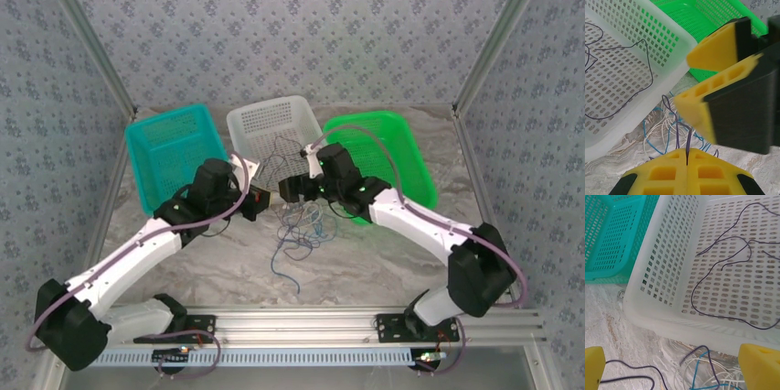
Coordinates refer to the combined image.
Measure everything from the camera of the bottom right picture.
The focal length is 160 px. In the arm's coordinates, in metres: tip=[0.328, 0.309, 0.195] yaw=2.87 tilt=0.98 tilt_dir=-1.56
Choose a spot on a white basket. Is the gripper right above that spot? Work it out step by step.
White basket: pixel (661, 268)
Spot straight below the gripper: (715, 365)
Offset right in the image ~ -0.058 m
Offset up in the image ~ 0.146 m
Image right, in the arm's axes = (cos(yaw), sin(yaw)) = (cos(2.87), sin(2.87)) = (-0.963, 0.268)
Image up, in the arm's axes = (-sin(yaw), cos(yaw)) = (-0.268, -0.963)
Move = offset right * image right + offset up * image up = -0.058 * (-0.963, 0.268) + 0.146 * (-0.268, -0.963) = (0.017, -0.156) m
Target = tip + move = (0.328, 0.309) + (0.017, -0.156) = (0.345, 0.153) m
Length of the move = sqrt(0.017**2 + (-0.156)**2) = 0.157 m
Lined up (within 0.02 m)? 0.157 >= 0.02, so no
